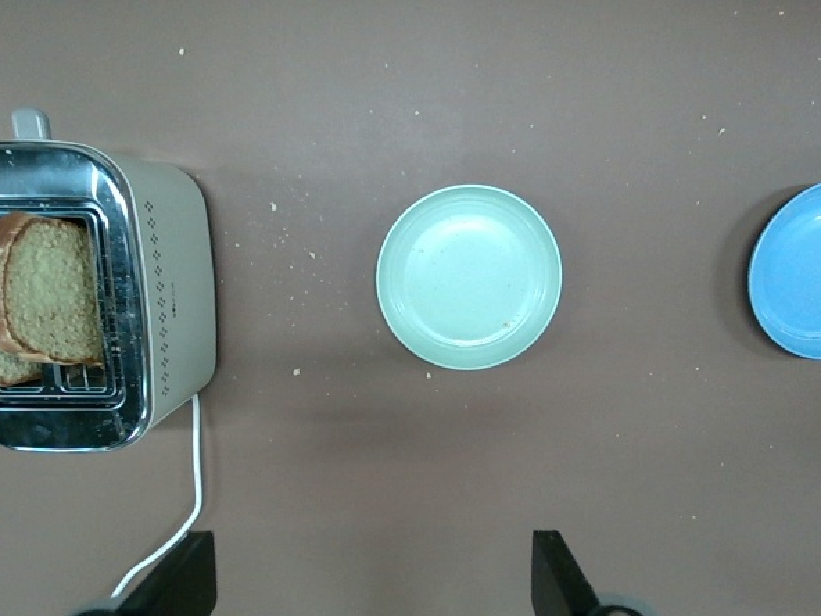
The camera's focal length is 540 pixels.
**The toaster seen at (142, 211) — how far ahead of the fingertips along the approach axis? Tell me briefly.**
Roughly 274 millimeters ahead of the tips.

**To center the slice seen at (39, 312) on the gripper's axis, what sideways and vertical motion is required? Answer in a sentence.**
In the tool frame, pointing the fingers straight at the slice seen at (39, 312) calls for a shift of 259 millimeters left and 61 millimeters up.

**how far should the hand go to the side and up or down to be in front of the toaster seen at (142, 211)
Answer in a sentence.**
Move 203 millimeters left and 140 millimeters up to align with the toaster seen at (142, 211).

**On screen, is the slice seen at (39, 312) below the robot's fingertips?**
No.

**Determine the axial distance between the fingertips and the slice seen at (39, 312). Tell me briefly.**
Around 228 millimeters to go.

